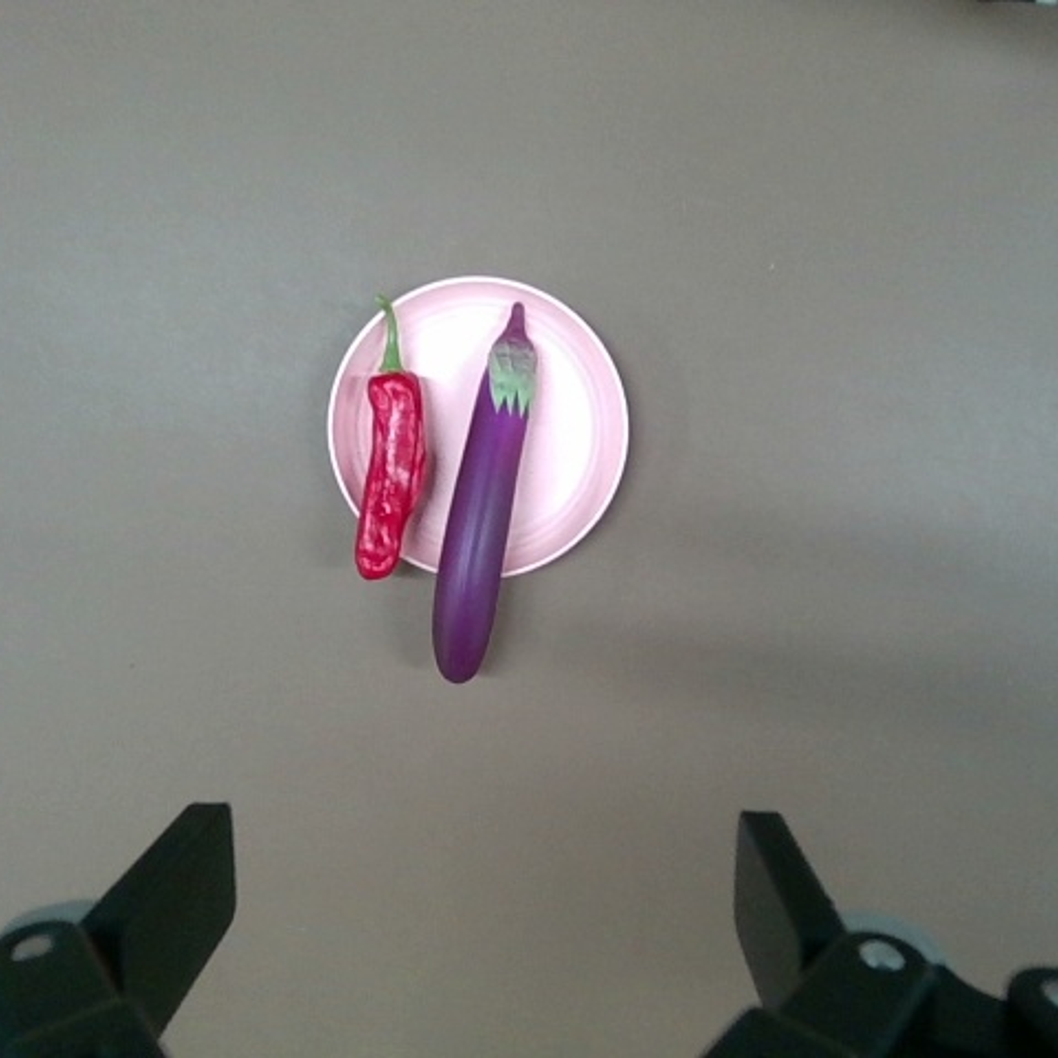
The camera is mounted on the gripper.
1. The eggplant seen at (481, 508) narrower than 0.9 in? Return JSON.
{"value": false}
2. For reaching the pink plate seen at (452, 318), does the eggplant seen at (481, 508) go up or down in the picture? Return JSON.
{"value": "up"}
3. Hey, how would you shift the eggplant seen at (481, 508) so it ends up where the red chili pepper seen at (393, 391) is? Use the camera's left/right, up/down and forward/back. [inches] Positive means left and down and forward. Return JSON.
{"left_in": 2.2, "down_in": -2.9, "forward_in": 0.1}
